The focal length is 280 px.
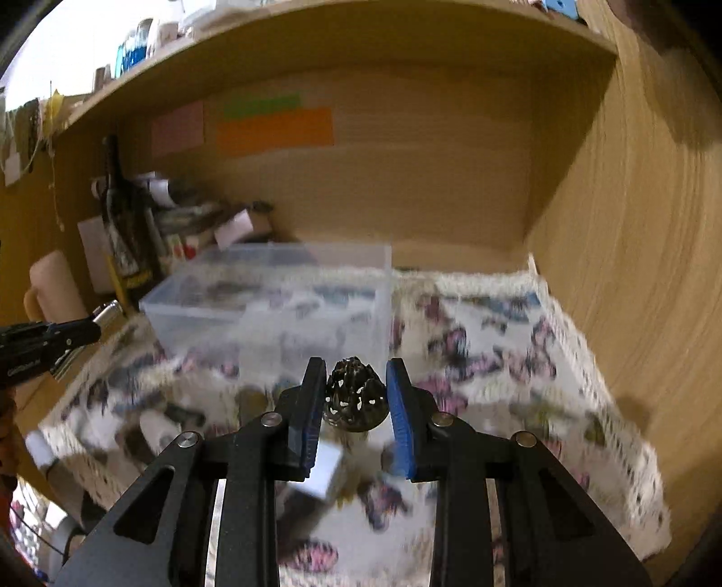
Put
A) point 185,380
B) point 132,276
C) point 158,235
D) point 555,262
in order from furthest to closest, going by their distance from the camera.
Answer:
point 158,235, point 132,276, point 555,262, point 185,380

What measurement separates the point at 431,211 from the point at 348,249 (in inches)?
6.53

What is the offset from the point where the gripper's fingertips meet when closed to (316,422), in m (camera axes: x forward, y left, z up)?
(-0.042, 0.014, -0.005)

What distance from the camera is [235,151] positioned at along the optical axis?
0.398 metres

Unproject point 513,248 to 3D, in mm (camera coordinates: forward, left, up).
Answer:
(411, -271, 86)

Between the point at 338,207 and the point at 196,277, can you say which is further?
the point at 338,207

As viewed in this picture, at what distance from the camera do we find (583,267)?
227 millimetres

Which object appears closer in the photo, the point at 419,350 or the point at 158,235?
the point at 419,350

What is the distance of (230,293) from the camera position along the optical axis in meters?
0.391

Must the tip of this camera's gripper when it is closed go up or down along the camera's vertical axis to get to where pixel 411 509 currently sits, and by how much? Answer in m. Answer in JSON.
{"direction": "down", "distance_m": 0.103}

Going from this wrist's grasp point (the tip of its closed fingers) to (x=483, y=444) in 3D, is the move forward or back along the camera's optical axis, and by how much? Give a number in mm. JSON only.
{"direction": "back", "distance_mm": 61}

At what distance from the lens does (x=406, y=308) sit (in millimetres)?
343

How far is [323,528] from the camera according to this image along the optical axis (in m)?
0.134

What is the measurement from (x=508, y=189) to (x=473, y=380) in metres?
0.308

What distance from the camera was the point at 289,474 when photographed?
66 mm

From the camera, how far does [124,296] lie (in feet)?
1.246

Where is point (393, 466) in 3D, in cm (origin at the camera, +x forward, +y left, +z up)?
(17.5, -2.9, -12.1)

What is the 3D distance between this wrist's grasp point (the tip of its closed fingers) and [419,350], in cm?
16.5

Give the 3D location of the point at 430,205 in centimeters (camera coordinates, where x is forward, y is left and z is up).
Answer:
(40.6, -12.0, 14.6)

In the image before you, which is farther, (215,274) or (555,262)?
(215,274)

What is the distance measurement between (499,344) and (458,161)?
0.888 feet

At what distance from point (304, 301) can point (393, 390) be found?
0.929 feet

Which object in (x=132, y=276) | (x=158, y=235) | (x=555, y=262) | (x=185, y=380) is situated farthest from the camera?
(x=158, y=235)

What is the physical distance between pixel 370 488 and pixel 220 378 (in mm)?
176

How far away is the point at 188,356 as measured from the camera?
262 mm

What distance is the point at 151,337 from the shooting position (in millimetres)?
298

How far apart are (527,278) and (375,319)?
0.232m
